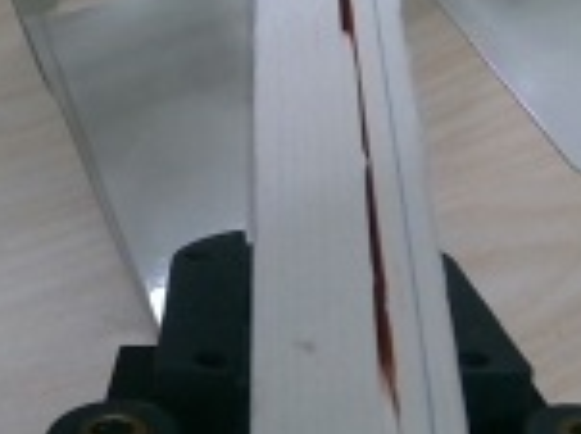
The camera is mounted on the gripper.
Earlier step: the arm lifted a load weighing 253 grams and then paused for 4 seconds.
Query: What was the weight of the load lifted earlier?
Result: 253 grams
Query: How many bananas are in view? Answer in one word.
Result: Zero
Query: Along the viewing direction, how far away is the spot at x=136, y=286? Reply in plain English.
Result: The camera is 25.5 centimeters from the spot at x=136, y=286.
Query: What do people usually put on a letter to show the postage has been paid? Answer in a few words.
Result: A postage stamp
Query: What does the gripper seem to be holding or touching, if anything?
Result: It seems to be holding a long white object with a dark red streak along it.
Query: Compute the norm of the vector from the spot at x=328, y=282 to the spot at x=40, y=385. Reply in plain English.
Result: approx 18.0 centimeters
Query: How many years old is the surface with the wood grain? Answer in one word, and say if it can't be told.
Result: Unknown
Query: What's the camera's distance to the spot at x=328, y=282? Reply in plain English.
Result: 8.2 centimeters.
